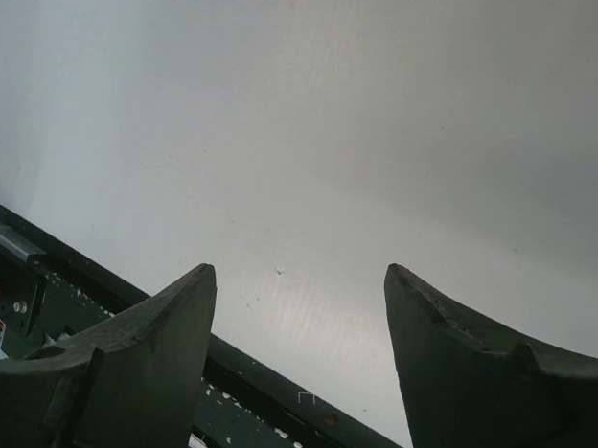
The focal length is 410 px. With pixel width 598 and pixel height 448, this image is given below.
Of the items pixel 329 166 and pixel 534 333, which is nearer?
pixel 534 333

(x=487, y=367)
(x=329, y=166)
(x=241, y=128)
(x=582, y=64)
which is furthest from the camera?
(x=241, y=128)

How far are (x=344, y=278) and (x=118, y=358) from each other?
21.5cm

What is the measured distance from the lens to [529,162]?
0.225 m

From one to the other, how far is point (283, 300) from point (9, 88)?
0.425m

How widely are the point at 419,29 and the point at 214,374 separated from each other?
29.1 centimetres

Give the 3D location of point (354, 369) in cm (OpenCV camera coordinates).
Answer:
(3.6, 9.7, 27.3)

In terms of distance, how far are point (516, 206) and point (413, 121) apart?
0.079 metres

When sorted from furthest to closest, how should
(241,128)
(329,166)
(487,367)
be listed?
1. (241,128)
2. (329,166)
3. (487,367)

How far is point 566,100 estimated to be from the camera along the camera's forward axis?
0.713ft

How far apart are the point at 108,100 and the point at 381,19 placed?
10.52 inches

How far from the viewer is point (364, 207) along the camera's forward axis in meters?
0.271

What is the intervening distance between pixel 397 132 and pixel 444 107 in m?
0.031

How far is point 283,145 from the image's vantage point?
30.1 cm

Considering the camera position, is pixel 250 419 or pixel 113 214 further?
pixel 113 214

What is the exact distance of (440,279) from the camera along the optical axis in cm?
24.7

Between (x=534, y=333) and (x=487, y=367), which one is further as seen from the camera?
(x=534, y=333)

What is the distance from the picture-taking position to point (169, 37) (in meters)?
0.357

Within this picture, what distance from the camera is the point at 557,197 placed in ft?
0.718

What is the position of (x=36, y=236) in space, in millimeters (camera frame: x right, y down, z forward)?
(-289, 14, 456)

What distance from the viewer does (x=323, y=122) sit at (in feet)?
0.938

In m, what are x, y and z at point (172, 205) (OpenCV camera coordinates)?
(-0.107, -0.016, 0.352)

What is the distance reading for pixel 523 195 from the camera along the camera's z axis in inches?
8.92
